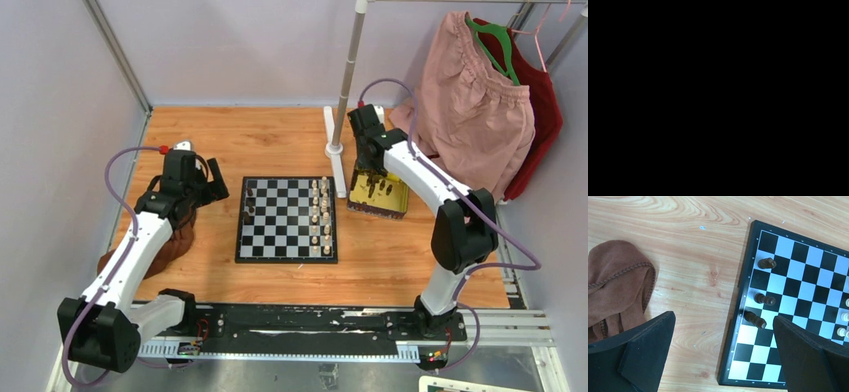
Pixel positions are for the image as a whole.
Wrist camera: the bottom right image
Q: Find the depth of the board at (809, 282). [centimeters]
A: 31.2 cm
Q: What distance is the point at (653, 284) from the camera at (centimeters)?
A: 26.7 cm
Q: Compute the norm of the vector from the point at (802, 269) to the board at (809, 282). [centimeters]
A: 2.6 cm
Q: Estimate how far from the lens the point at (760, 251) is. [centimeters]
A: 28.8 cm
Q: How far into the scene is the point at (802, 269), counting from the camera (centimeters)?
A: 30.7 cm
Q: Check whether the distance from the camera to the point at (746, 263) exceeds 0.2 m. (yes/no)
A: Yes
